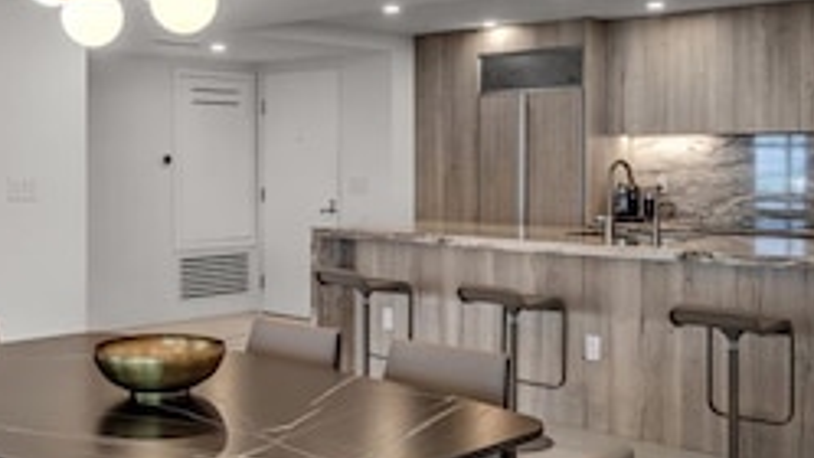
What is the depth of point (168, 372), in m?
2.62
